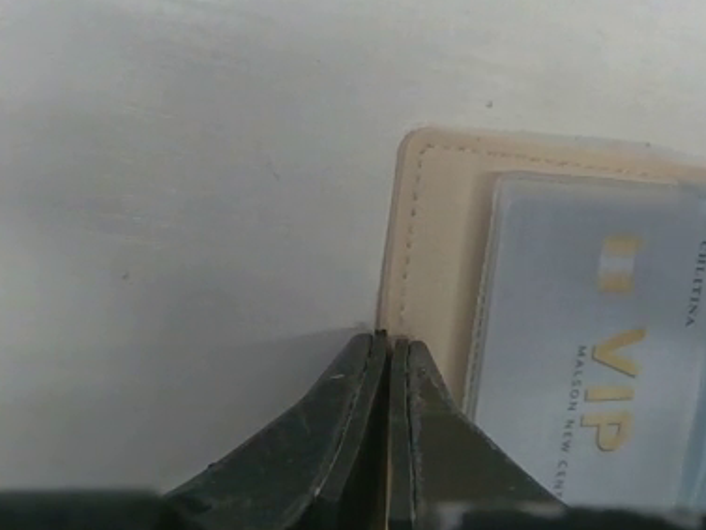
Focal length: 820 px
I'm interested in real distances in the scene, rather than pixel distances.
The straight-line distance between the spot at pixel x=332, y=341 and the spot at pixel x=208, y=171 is 3.8 cm.
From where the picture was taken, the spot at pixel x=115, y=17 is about 12.4 cm away.
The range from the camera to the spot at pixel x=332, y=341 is 15.0 cm.
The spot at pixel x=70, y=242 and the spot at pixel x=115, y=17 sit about 3.5 cm from each other.
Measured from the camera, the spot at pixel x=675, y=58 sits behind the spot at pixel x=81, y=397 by 2.8 cm.
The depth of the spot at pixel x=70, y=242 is 12.9 cm.
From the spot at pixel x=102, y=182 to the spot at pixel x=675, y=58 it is 11.5 cm.
